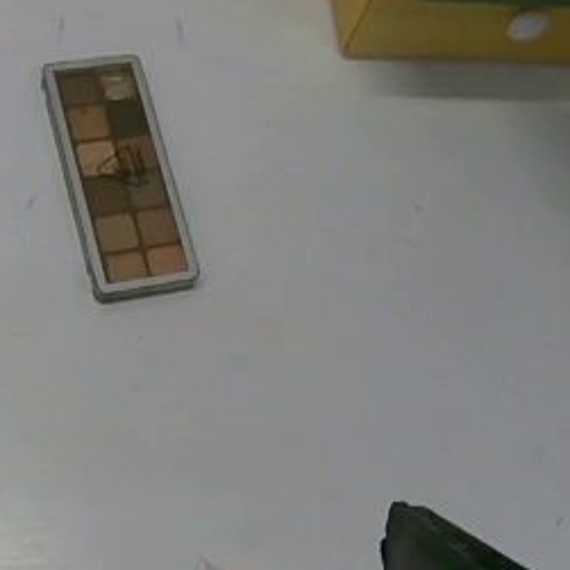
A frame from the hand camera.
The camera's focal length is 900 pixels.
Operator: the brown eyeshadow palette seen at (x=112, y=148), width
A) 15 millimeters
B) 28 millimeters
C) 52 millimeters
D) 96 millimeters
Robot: C)
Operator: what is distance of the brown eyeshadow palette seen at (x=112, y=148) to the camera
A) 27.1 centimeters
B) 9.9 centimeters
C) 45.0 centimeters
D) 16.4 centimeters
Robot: C)
